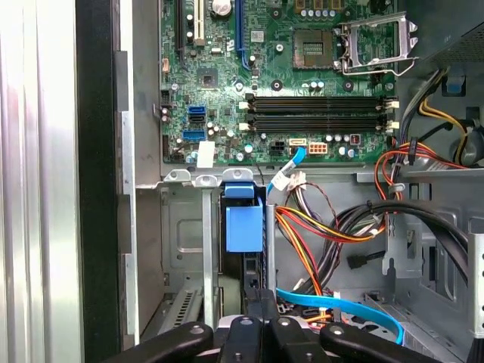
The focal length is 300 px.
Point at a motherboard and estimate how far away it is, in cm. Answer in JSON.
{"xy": [254, 83], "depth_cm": 30.9}
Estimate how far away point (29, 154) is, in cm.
32.4
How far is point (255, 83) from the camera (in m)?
0.31
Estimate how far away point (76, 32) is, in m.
0.15
